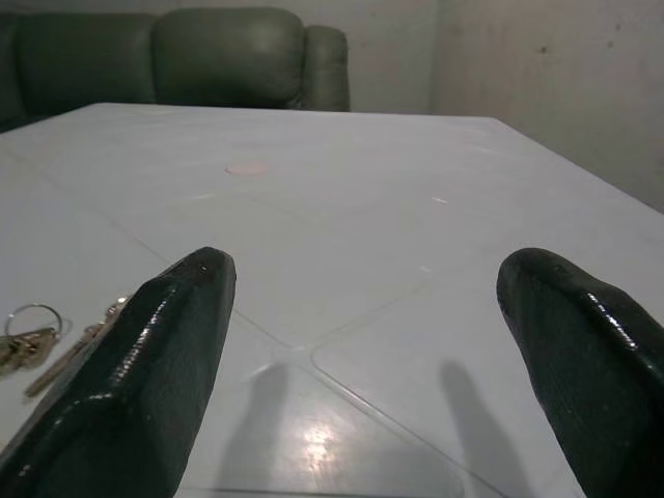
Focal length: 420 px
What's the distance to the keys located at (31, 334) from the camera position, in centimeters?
20.3 cm.
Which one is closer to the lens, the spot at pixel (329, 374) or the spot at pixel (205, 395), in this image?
I'd say the spot at pixel (205, 395).
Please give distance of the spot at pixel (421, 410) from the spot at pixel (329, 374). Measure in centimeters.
Roughly 4.2 cm in a straight line.
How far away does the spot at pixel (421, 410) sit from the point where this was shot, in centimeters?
Roughly 17.1 cm.
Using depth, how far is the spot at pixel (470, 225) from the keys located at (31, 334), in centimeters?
About 29.4 cm apart.
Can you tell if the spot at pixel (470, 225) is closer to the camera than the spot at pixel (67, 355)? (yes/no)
no
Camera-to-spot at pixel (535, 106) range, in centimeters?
I'd estimate 84.8 cm.
